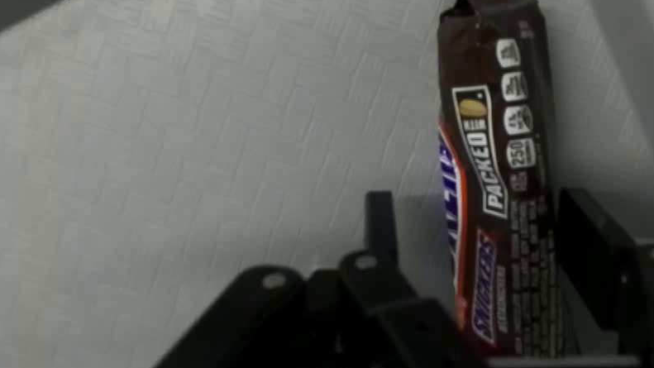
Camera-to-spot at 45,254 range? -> That's 8.0 inches.
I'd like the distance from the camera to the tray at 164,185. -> I'd estimate 7.7 inches.
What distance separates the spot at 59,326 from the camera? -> Approximately 8.2 inches.
